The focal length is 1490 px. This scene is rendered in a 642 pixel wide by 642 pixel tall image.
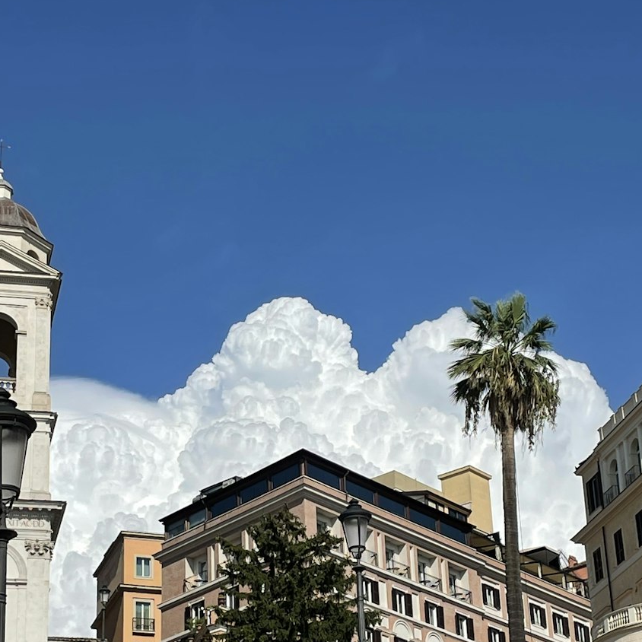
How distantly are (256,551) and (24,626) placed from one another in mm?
17517

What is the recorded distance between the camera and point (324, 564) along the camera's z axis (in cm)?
4800

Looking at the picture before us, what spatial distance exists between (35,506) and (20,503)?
2.17ft

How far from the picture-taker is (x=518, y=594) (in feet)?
154

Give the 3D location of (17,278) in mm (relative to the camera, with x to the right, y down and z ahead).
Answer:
(-14170, -1974, 69740)

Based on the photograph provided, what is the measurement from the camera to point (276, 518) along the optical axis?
50251 mm

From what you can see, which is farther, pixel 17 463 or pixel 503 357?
pixel 503 357

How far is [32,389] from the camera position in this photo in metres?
67.4

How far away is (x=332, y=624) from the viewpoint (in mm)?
47266

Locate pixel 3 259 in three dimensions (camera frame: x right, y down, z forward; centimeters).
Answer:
(-1495, -292, 7024)

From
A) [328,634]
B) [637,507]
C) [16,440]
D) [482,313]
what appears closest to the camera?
[16,440]

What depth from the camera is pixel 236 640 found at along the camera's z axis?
47.1m

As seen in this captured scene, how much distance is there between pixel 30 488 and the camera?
65.1 m

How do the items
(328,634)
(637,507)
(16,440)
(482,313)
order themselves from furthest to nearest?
(637,507), (482,313), (328,634), (16,440)

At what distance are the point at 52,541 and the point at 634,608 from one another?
81.8 feet

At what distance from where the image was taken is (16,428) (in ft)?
50.3

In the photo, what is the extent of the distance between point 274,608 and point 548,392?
1322 cm

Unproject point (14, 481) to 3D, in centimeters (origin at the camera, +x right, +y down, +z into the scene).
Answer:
(-312, 163, 1517)

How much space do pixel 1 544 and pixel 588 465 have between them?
203ft

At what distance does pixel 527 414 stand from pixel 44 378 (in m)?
24.8

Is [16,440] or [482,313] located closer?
[16,440]

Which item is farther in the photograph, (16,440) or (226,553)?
(226,553)

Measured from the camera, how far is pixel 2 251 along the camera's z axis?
230 feet
